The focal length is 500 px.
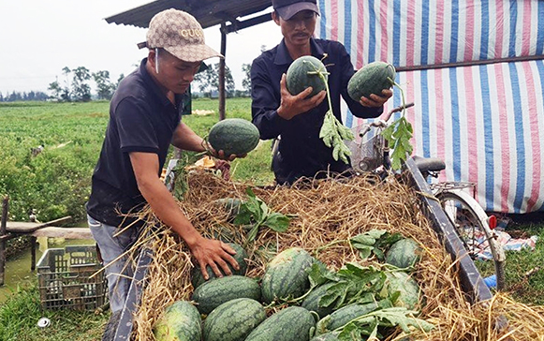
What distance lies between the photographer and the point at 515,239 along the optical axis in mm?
7153

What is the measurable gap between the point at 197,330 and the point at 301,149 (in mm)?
2094

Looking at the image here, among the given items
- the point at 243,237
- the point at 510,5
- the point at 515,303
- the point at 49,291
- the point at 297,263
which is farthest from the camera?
the point at 510,5

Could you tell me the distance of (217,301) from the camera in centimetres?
236

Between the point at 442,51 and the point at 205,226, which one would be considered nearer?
the point at 205,226

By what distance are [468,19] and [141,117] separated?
262 inches

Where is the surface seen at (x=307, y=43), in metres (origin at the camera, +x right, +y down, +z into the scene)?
(0.27, -0.96, 3.86)

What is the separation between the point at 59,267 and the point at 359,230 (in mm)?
4540

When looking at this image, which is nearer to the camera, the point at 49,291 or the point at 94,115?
the point at 49,291

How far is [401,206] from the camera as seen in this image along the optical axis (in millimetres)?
3186

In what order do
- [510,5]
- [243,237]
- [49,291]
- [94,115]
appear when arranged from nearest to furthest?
[243,237]
[49,291]
[510,5]
[94,115]

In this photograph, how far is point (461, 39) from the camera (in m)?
8.03

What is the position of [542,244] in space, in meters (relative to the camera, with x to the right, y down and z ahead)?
(3.66, 1.00, 6.90)

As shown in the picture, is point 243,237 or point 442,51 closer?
point 243,237

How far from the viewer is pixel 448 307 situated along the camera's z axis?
6.55ft

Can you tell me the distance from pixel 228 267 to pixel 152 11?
7.86 meters

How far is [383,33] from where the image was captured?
817 cm

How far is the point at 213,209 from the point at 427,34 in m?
6.17

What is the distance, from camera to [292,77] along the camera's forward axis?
10.3 ft

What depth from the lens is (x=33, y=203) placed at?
9827 mm

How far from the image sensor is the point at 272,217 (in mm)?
2974

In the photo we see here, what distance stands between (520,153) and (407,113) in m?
1.73

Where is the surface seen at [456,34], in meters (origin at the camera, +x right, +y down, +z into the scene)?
(2.87, -2.12, 8.02)
